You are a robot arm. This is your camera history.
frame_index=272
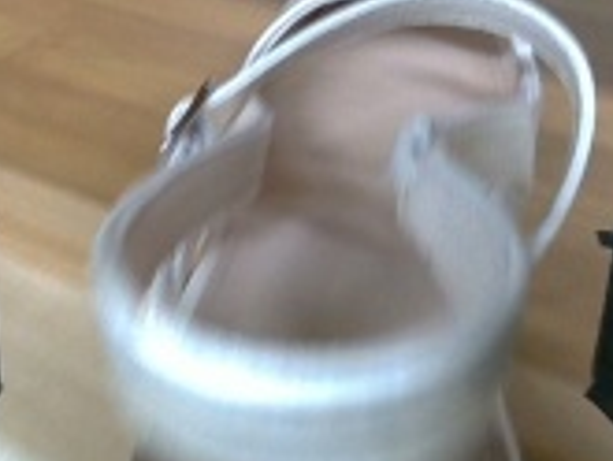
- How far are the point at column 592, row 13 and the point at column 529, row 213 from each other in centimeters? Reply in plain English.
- A straight line from the point at column 592, row 13 to the point at column 529, row 213 would be 9.7 centimeters long.
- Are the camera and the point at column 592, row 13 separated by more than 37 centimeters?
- no
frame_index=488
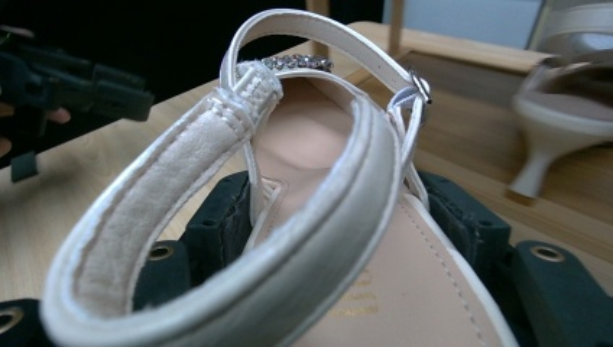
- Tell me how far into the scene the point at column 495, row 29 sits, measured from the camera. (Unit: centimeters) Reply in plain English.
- The point at column 495, row 29 appears at a camera distance of 127.4 centimeters.
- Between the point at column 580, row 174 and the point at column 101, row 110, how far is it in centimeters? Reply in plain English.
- The 3D distance between the point at column 101, row 110 and the point at column 580, row 174 comes to 34.7 centimeters.
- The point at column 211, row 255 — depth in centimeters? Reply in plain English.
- The range from the camera to the point at column 211, row 255 is 7.2 centimeters.
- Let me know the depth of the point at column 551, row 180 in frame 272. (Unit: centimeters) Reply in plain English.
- The scene depth at the point at column 551, row 180 in frame 272 is 22.5 centimeters.
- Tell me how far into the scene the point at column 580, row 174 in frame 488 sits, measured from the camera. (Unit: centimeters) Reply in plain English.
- The range from the camera to the point at column 580, row 174 in frame 488 is 22.1 centimeters.
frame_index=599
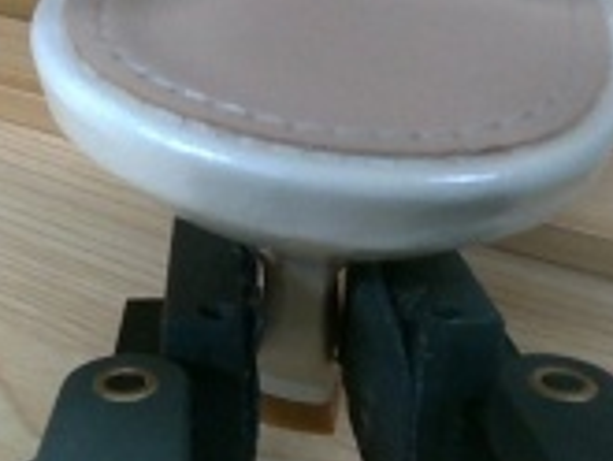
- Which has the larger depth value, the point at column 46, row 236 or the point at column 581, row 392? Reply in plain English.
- Between the point at column 581, row 392 and the point at column 46, row 236, the one that lies farther from the camera is the point at column 46, row 236.
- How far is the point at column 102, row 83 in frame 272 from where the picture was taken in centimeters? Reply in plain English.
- The point at column 102, row 83 in frame 272 is at a depth of 24.6 centimeters.
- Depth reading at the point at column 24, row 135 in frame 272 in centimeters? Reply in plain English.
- The point at column 24, row 135 in frame 272 lies at roughly 22.9 centimeters from the camera.
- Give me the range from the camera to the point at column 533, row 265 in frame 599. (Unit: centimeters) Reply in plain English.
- The distance from the camera to the point at column 533, row 265 in frame 599 is 14.0 centimeters.
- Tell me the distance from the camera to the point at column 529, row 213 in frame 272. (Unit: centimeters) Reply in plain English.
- The depth of the point at column 529, row 213 in frame 272 is 21.6 centimeters.
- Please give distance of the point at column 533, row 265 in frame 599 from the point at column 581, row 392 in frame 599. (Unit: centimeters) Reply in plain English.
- The straight-line distance between the point at column 533, row 265 in frame 599 and the point at column 581, row 392 in frame 599 is 6.8 centimeters.
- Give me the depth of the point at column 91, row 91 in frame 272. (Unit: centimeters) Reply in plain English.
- Measured from the camera, the point at column 91, row 91 in frame 272 is 24.3 centimeters away.
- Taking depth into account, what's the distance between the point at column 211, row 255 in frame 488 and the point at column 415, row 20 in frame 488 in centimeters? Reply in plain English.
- The point at column 211, row 255 in frame 488 and the point at column 415, row 20 in frame 488 are 156.2 centimeters apart.
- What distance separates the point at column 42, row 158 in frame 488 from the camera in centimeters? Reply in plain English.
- The range from the camera to the point at column 42, row 158 in frame 488 is 31.0 centimeters.
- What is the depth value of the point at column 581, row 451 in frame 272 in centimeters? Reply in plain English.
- The point at column 581, row 451 in frame 272 sits 17.5 centimeters from the camera.
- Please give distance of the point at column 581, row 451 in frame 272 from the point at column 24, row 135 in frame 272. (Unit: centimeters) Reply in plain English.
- The point at column 581, row 451 in frame 272 and the point at column 24, row 135 in frame 272 are 16.6 centimeters apart.
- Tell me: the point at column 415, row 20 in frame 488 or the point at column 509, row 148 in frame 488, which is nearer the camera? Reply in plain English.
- Comparing how far the point at column 415, row 20 in frame 488 and the point at column 509, row 148 in frame 488 are from the camera, the nearer is the point at column 509, row 148 in frame 488.
